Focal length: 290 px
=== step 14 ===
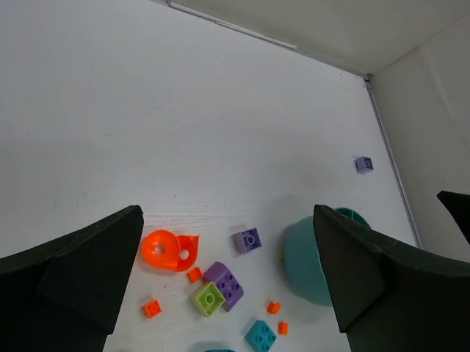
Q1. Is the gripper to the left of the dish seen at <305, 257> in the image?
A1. Yes

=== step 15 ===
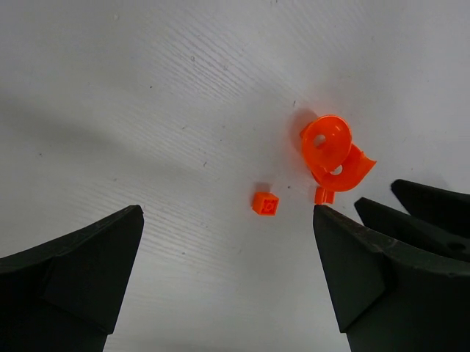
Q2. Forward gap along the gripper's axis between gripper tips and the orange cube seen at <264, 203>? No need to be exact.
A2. Roughly 5 centimetres.

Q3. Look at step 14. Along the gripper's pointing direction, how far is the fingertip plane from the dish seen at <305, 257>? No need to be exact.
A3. About 9 centimetres.

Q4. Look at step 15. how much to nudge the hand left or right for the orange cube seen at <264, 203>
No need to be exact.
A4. It comes to 3 centimetres to the right.

